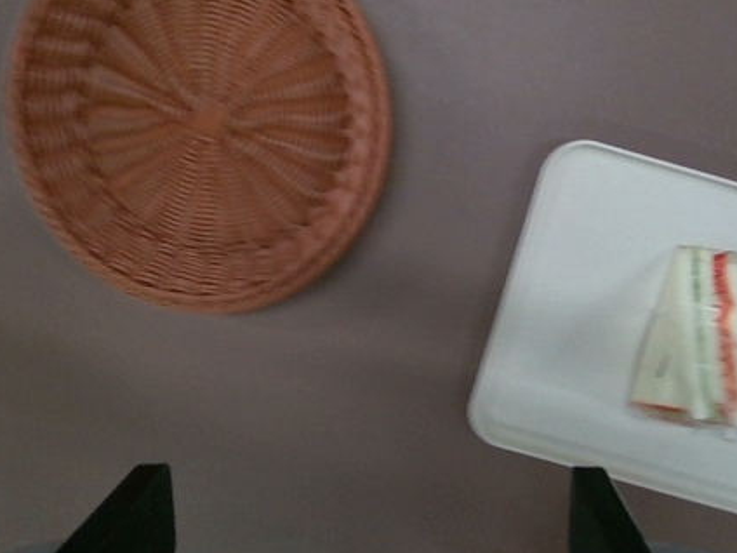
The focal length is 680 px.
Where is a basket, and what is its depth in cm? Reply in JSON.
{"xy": [200, 119], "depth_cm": 53.5}
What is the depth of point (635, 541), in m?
0.116
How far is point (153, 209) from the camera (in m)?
0.551
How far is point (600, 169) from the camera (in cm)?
53.1
